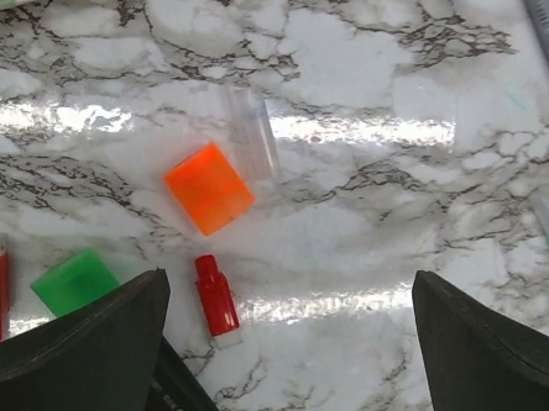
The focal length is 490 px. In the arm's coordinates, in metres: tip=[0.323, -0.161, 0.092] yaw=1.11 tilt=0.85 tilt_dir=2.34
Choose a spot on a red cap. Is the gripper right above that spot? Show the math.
Red cap: pixel (213, 284)
Where the gripper would land: (237, 250)
Gap right in the image ≈ -0.013 m
Gap up in the image ≈ -0.012 m
Image right, in the arm's axes = (cos(yaw), sin(yaw)) = (cos(1.11), sin(1.11)) = (0.445, 0.896)
Image up, in the arm's axes = (-sin(yaw), cos(yaw)) = (-0.896, 0.445)
Move = gap right · image right + gap up · image up = -0.013 · (0.445, 0.896) + (-0.012) · (-0.896, 0.445) = (0.005, -0.017) m
Goal = tip + move = (0.323, -0.161) + (0.005, -0.017) = (0.328, -0.178) m
Distance to move = √(0.005² + (-0.017)²) = 0.018 m
Lined up (within 0.02 m)? 0.018 < 0.02, so yes
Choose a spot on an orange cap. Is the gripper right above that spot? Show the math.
Orange cap: pixel (204, 184)
Where the gripper would land: (237, 250)
Gap right in the image ≈ -0.017 m
Gap up in the image ≈ 0.030 m
Image right, in the arm's axes = (cos(yaw), sin(yaw)) = (cos(1.11), sin(1.11)) = (0.445, 0.896)
Image up, in the arm's axes = (-sin(yaw), cos(yaw)) = (-0.896, 0.445)
Move = gap right · image right + gap up · image up = -0.017 · (0.445, 0.896) + 0.030 · (-0.896, 0.445) = (-0.034, -0.002) m
Goal = tip + move = (0.323, -0.161) + (-0.034, -0.002) = (0.289, -0.163) m
Distance to move = √((-0.034)² + (-0.002)²) = 0.034 m
Lined up (within 0.02 m)? 0.034 ≥ 0.02, so no
